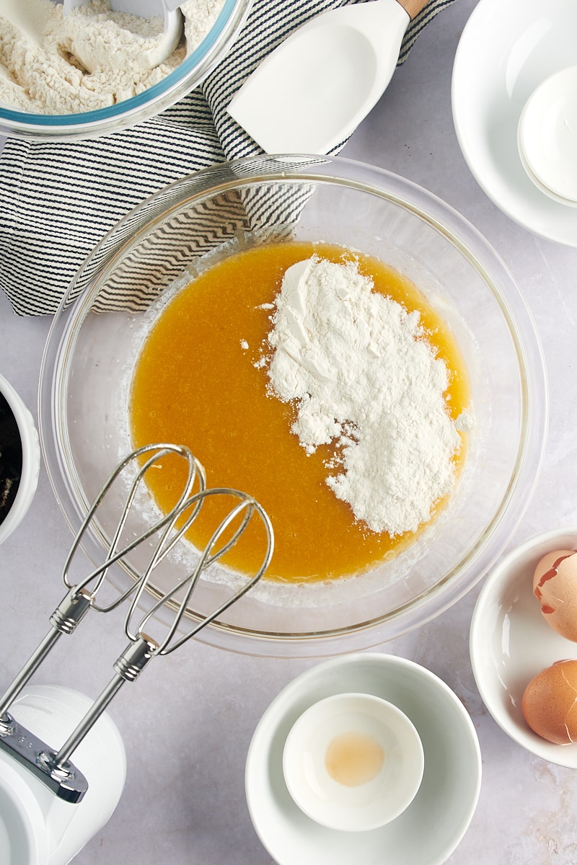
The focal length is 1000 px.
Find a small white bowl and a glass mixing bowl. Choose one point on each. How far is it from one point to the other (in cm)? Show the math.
Small white bowl: at (352, 761), depth ≈ 51.0 cm
Glass mixing bowl: at (344, 221), depth ≈ 51.6 cm
Gap in the image plane ≈ 27.7 cm
Depth gap = 51.6 - 51.0 = 0.6 cm
Straight-line distance = sqrt(gap in the image plane^2 + depth gap^2) = sqrt(27.7^2 + 0.6^2) = 27.7 cm
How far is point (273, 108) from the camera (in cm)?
49.5
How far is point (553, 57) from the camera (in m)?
0.51
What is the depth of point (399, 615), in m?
0.49
